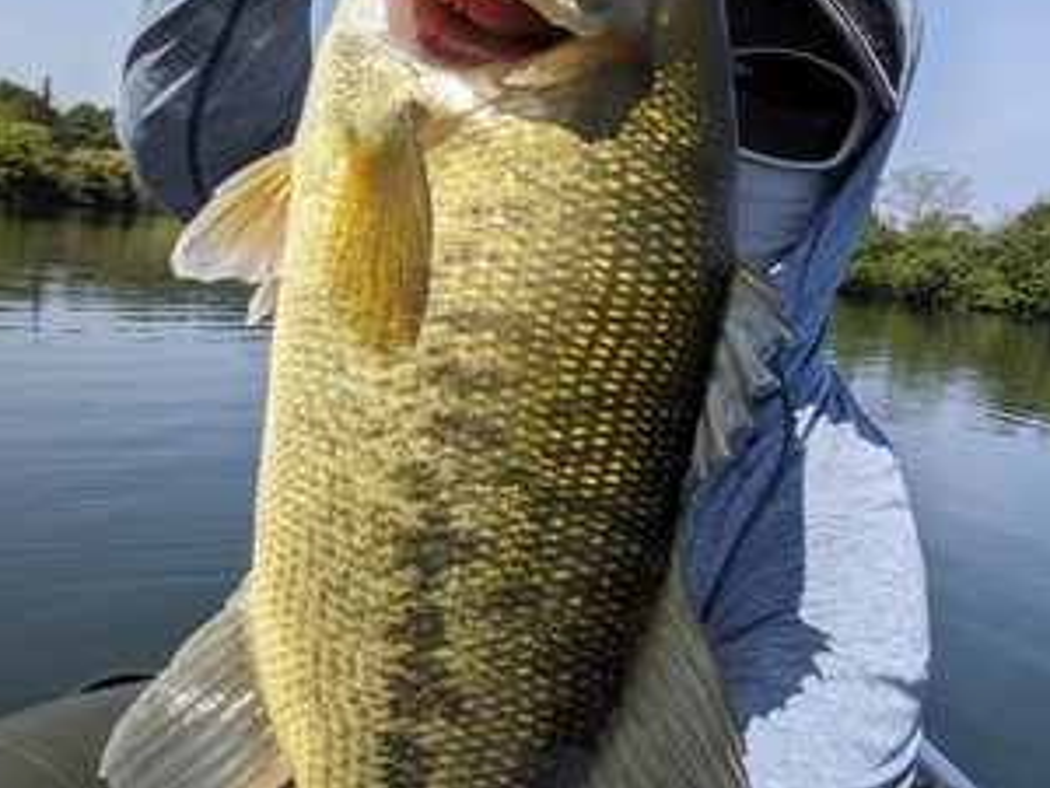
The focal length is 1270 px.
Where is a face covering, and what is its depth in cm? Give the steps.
Pixel: (778, 204)
Edge pixels: (747, 260), (803, 162)
Size in pixels = sqrt((803 - 747)^2 + (260 - 162)^2) = 113 px
Real size ≈ 7.2 cm
Depth = focal length * real size / size in pixels = 1270 * 7.2 / 113 = 80.9 cm
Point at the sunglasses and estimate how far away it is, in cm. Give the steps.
Pixel: (799, 106)
Edge pixels: (736, 68), (859, 145)
Size in pixels = sqrt((859 - 736)^2 + (145 - 68)^2) = 145 px
Real size ≈ 8.7 cm
Depth = focal length * real size / size in pixels = 1270 * 8.7 / 145 = 76.2 cm
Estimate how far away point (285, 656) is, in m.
0.496
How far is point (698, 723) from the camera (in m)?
0.506
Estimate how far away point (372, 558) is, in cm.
47.4
